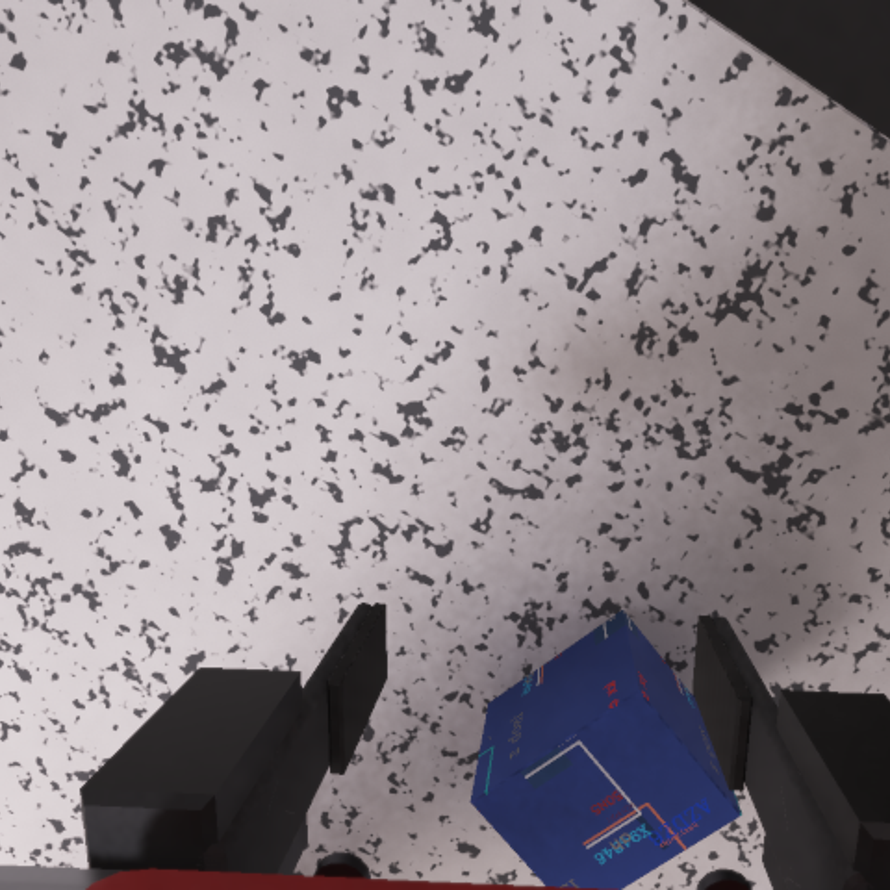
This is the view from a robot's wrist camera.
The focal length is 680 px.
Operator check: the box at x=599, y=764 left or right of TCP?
right

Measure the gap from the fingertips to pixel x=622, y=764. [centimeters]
15.1

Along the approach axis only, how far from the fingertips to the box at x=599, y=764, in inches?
4.2

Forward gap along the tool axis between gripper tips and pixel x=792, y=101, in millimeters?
169

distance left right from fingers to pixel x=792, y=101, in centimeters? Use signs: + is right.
+9.4

